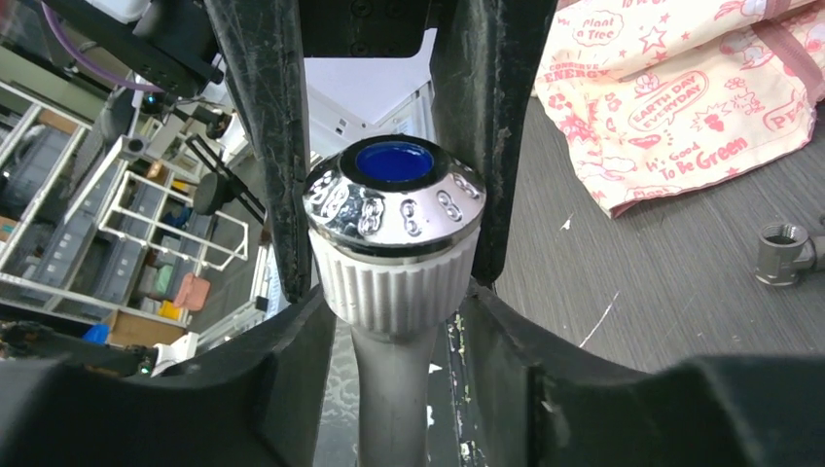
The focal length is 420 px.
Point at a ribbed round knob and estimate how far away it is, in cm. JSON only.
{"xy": [393, 197], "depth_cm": 9.7}
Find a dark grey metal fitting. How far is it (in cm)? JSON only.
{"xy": [792, 250], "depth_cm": 28.1}
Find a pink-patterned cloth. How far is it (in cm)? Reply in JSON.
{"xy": [680, 85], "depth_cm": 42.4}
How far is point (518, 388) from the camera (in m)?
0.076
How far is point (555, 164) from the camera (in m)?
0.503
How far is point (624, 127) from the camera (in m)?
0.448
